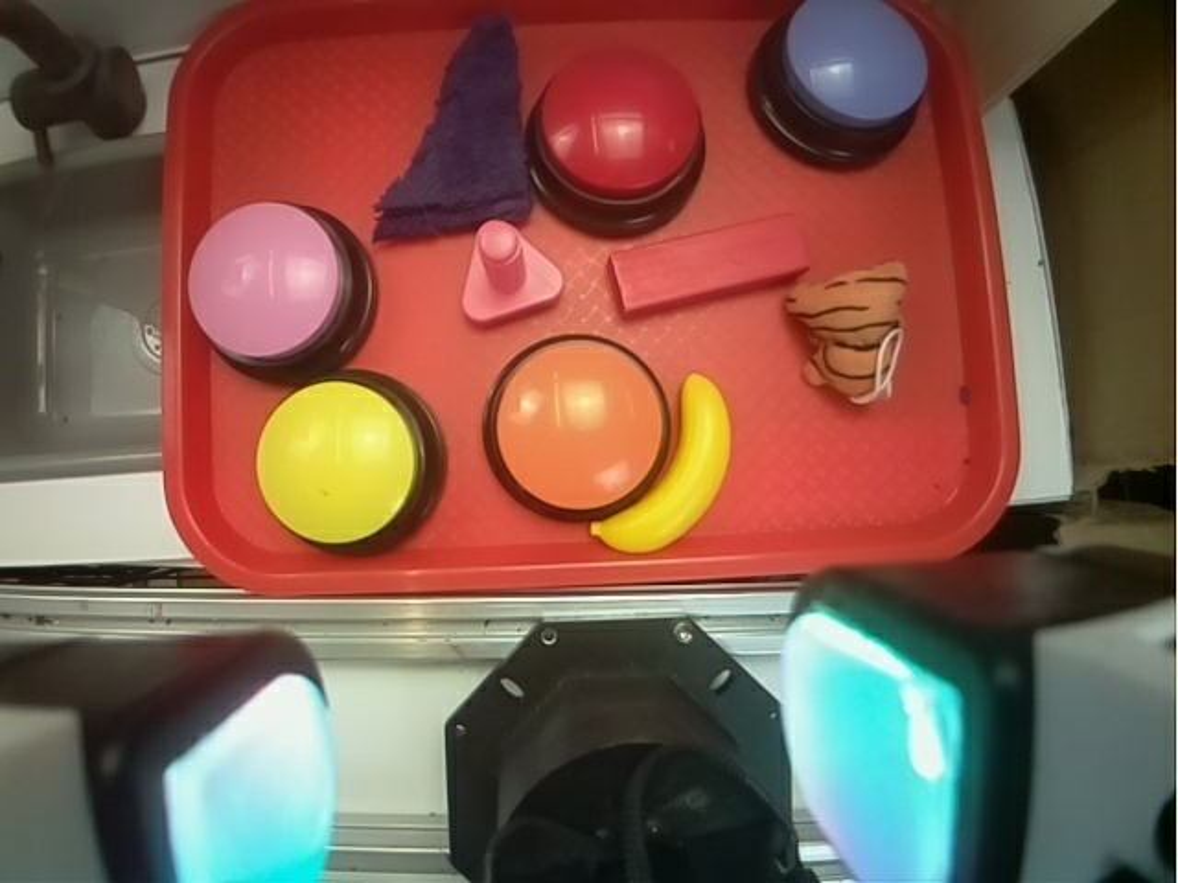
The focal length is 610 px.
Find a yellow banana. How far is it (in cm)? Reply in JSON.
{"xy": [676, 475], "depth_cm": 27.4}
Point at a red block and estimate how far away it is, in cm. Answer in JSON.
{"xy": [711, 265], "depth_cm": 28.3}
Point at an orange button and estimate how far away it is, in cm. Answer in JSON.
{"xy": [578, 425], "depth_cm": 26.1}
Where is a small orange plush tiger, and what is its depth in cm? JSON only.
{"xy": [851, 328], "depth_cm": 26.3}
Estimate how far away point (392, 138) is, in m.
0.299
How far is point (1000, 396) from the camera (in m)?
0.285
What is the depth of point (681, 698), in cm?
25.4
